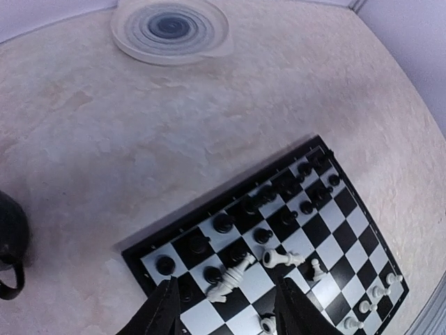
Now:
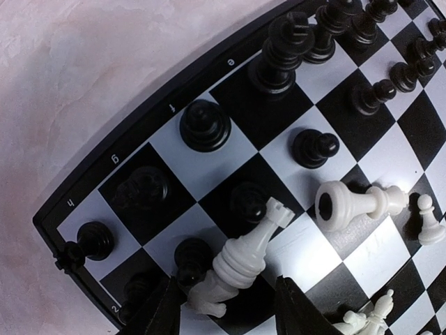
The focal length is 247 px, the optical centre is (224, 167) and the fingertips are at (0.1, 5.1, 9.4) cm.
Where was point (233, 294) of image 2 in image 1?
[231, 290]
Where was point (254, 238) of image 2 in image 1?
[240, 266]
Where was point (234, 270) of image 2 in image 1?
[234, 278]
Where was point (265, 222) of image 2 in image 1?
[245, 260]
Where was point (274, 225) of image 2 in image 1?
[248, 262]
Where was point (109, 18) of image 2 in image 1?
[173, 156]
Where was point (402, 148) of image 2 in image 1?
[303, 238]
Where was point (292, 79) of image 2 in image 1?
[257, 209]
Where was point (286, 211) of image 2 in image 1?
[253, 257]
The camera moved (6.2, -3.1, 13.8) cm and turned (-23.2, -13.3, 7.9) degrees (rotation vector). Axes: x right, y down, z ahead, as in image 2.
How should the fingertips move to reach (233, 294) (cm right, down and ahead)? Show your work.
Same point in image 1: (231, 290)
Lens distortion: significant, but it mostly cancels in the depth
Corrected for the turn = (231, 290) rotated by (23.2, 13.3, -7.9) degrees = (296, 178)
Parallax in y = 178 - 294 = -116 px
Pixels from centre = 178 - 167 = 11 px
Depth = (focal length * move down - pixels from centre * move ahead) / parallax = (247 * (-3.1) - 11 * 13.8) / (-116) = (-765.7 - 151.8) / (-116) = -917.5 / (-116) = 7.9 cm
Right of the camera: about 0.3 cm
Down from the camera: about 4.5 cm
Offset = (right, down, depth) - fingertips = (0.3, 4.5, 7.9) - (0.1, 5.1, 9.4) = (0.2, -0.6, -1.5) cm
Between the fingers? maybe
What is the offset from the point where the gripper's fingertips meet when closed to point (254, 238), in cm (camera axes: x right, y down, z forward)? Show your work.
Same point in image 1: (240, 266)
Lens distortion: too large to triangulate
Depth: about 8.5 cm
Right of the camera = (x - centre x) * depth / focal length = (254 - 224) * 8.5 / 247 = 1.0 cm
Down from the camera = (y - centre y) * depth / focal length = (238 - 167) * 8.5 / 247 = 2.4 cm
Offset = (right, down, depth) - fingertips = (1.0, 2.4, 8.5) - (0.1, 5.1, 9.4) = (0.9, -2.7, -0.9) cm
Between the fingers? no
